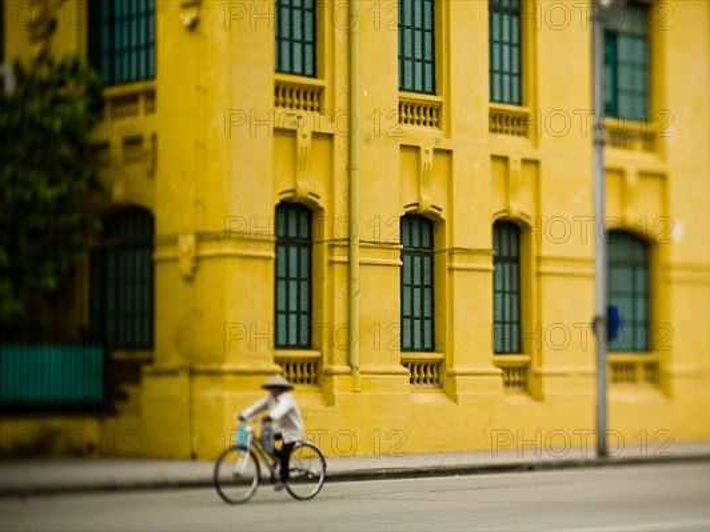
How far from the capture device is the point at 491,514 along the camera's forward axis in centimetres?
2186

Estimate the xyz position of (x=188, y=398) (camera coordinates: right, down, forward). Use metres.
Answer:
(-2.60, 2.07, 28.78)

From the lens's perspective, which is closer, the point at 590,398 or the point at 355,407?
the point at 355,407

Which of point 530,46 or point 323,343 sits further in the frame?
point 530,46

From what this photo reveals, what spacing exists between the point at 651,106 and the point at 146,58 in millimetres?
12032

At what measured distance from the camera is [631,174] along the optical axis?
37.3m

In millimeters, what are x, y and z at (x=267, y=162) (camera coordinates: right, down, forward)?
(-1266, -1508, 26672)

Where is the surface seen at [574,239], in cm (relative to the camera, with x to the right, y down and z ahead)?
(406, -49, 3406)

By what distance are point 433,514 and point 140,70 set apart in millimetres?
11726

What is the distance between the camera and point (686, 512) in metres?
22.5

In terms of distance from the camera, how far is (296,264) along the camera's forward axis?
80.1ft

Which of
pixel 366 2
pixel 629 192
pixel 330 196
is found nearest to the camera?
pixel 366 2

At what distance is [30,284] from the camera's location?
27.6m

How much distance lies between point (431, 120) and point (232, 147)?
3904mm

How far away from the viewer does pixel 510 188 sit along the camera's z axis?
99.8 feet

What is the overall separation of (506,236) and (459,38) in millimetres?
6629

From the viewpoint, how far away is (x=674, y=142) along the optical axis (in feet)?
126

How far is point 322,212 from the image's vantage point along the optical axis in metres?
25.3

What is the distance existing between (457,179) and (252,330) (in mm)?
3720

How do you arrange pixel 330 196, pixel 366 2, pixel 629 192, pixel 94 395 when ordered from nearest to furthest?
pixel 366 2, pixel 330 196, pixel 94 395, pixel 629 192

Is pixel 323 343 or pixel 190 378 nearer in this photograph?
pixel 323 343

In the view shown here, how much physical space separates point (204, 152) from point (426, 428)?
7.50 meters

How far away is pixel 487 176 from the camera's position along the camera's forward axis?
1131 inches
